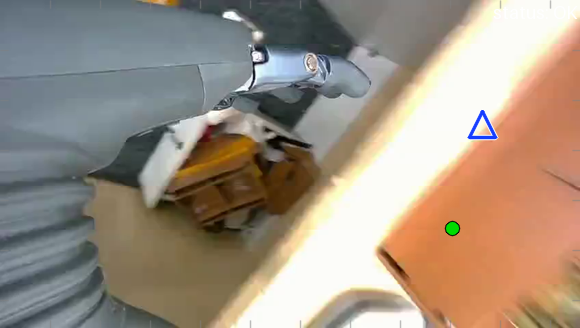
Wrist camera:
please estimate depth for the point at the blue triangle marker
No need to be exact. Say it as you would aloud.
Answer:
One hundred ninety millimetres
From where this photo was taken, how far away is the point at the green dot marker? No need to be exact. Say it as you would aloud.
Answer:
One hundred eighty-three millimetres
